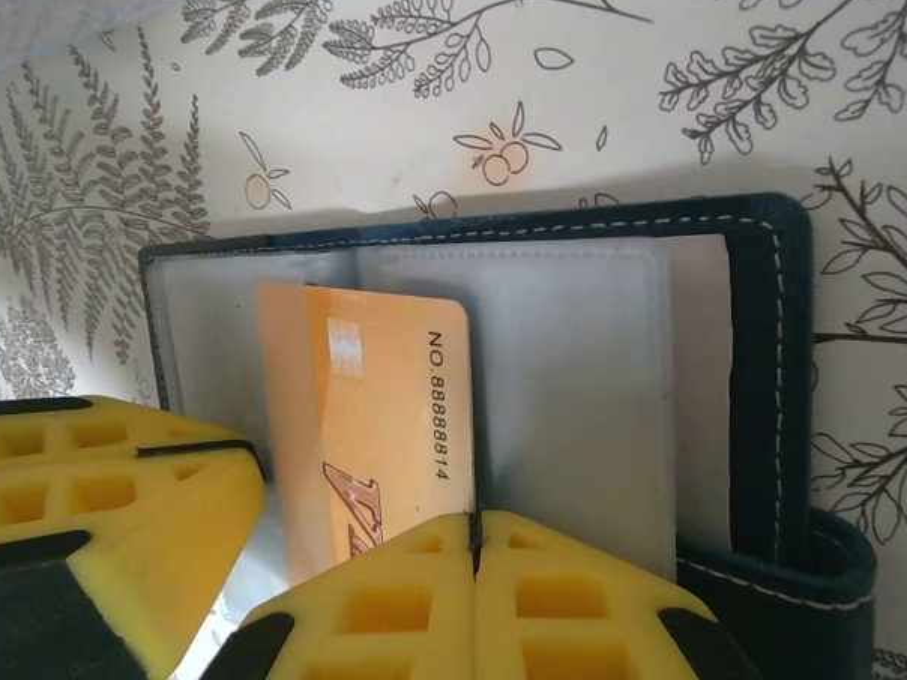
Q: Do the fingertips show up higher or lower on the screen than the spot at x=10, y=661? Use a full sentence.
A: In the frame, the fingertips appear higher than the spot at x=10, y=661.
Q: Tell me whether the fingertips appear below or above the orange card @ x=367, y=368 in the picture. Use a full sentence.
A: The fingertips appear below the orange card @ x=367, y=368 in the picture.
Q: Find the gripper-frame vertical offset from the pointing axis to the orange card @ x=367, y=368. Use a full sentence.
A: For the arm to point straight at the orange card @ x=367, y=368, its up/down shift in the end effector's frame is 2.2 centimeters up.
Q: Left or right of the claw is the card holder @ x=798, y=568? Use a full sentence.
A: From the hand's current position, the card holder @ x=798, y=568 is to the right.
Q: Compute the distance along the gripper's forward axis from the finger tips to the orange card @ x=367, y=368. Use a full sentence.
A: The forward offset of the orange card @ x=367, y=368 from the gripper's fingertips along the tool axis is 1.8 centimeters.
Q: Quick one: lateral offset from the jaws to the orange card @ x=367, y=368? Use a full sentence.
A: Taken left-right from the claw, the orange card @ x=367, y=368 is located 1.8 centimeters to the left.
